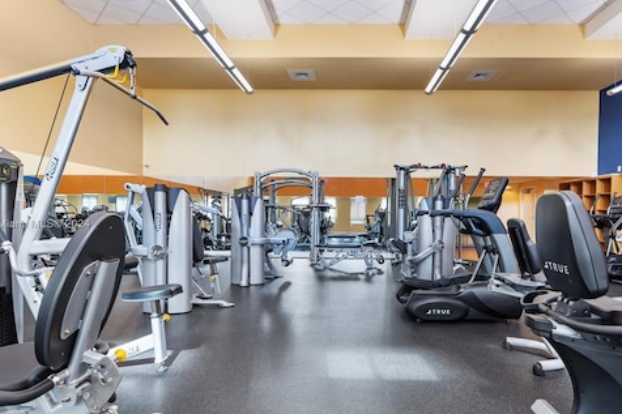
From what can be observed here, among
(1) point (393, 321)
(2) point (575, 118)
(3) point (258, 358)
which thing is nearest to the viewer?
(3) point (258, 358)

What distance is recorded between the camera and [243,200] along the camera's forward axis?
18.7 feet

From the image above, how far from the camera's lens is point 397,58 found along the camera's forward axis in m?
7.61

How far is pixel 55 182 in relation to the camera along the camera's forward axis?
1.99 metres

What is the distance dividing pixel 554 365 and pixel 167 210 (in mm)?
3660

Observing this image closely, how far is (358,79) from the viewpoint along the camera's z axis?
8.94m

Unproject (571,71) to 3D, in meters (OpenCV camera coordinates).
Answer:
(5.72, -2.97, 7.95)

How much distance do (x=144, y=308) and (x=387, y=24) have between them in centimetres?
670

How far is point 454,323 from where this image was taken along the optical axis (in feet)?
11.7

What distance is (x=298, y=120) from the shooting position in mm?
9877

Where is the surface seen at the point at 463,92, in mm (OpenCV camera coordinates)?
(3921, -2934, 9498)

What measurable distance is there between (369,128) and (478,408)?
8.37 meters

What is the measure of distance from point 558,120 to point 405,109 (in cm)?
389

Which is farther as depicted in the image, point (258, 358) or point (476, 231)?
point (476, 231)

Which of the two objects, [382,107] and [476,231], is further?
[382,107]

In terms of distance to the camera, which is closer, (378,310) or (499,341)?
(499,341)

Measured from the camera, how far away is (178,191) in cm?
405

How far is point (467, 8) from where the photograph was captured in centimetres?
622

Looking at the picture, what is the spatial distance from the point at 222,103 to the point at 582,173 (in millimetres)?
9372

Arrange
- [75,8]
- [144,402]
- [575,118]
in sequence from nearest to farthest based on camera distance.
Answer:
[144,402], [75,8], [575,118]

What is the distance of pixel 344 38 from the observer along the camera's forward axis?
7661mm

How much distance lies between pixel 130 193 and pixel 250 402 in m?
3.58

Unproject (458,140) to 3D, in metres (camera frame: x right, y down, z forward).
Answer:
(3.77, -1.69, 9.42)
